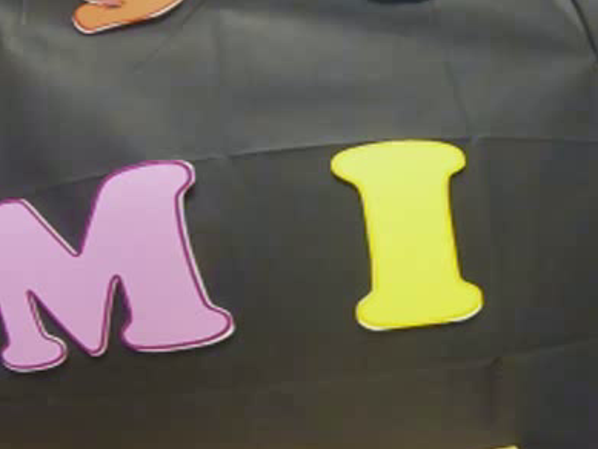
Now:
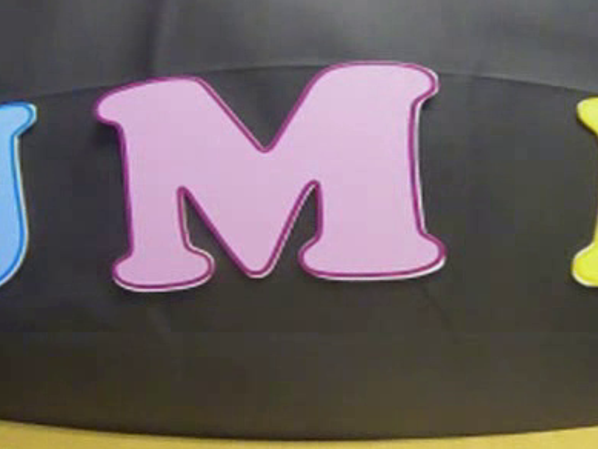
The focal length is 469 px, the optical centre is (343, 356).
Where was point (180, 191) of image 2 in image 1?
[28, 293]
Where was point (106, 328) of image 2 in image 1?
[10, 399]
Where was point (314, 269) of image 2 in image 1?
[135, 345]
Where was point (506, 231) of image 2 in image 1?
[281, 289]
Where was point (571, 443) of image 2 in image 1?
out of view
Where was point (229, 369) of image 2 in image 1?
[101, 430]
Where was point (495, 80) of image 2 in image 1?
[253, 154]
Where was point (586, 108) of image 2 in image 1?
[339, 162]
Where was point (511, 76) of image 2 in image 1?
[261, 142]
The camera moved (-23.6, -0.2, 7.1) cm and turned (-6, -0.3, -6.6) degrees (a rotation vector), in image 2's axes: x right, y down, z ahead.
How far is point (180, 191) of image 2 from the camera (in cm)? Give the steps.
In image 1: (28, 293)
Lens distortion: too large to triangulate
Estimated depth ≈ 44.5 cm
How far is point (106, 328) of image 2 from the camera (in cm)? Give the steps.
In image 1: (10, 399)
Lens distortion: too large to triangulate
Estimated depth ≈ 54.0 cm
